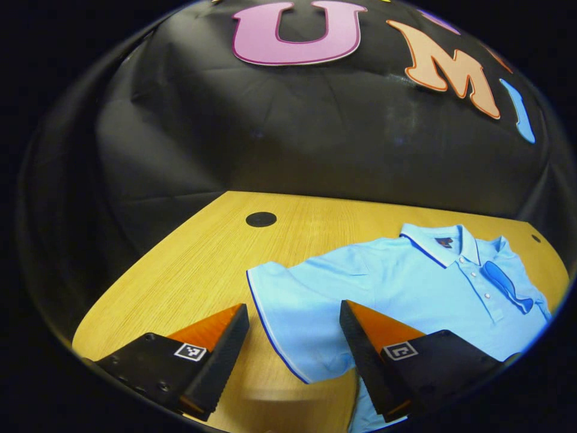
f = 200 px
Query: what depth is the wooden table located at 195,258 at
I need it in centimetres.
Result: 21.9 cm, roughly.
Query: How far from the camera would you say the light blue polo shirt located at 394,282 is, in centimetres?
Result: About 18.8 cm from the camera.
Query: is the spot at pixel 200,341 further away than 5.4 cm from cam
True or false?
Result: true
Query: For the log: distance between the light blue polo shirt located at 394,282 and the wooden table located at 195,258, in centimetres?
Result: approx 24.5 cm
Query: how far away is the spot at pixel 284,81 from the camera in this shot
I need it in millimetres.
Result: I'd say 289 mm.
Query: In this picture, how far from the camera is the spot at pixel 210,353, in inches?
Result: 2.7 in or so.
